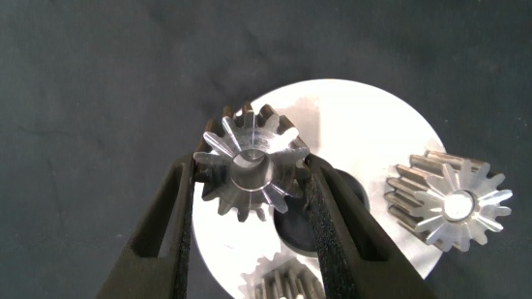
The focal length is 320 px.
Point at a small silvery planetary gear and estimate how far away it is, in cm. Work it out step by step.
Location: (445, 198)
Edges: (438, 247), (457, 157)
Span in pixels = sqrt((457 - 438)^2 + (247 - 157)^2) = 92 px
Physical span: about 4.0 cm
Distance from the camera = focal length * physical span / span in pixels = 320 * 4.0 / 92 = 13.9 cm
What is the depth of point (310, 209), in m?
0.121
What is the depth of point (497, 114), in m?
0.159
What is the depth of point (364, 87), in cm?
15.3
